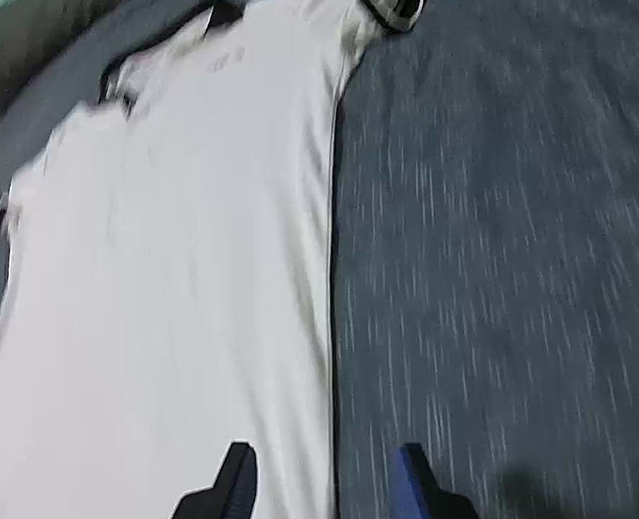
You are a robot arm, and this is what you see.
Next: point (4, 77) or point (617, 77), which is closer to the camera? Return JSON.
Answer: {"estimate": "point (617, 77)"}
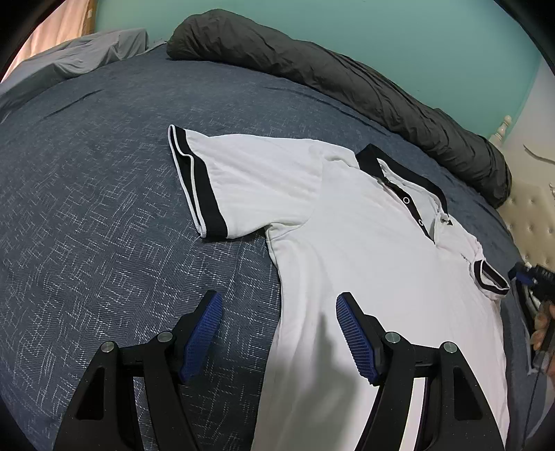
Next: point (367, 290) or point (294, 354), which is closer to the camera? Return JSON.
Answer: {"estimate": "point (294, 354)"}
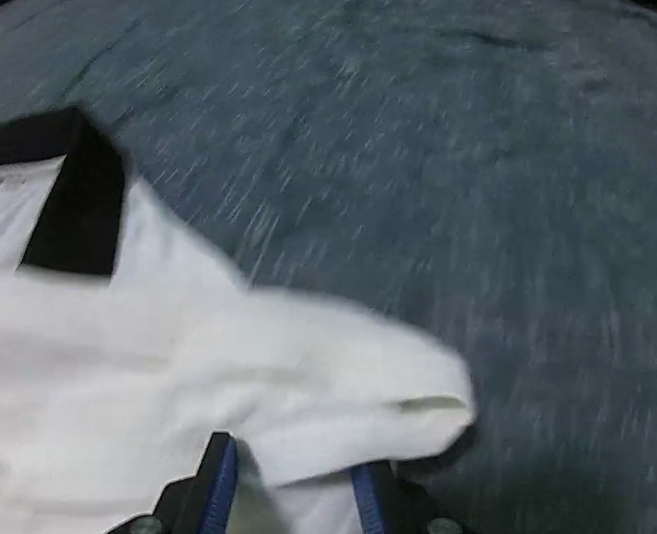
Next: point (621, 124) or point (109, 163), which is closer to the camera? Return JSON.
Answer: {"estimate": "point (109, 163)"}
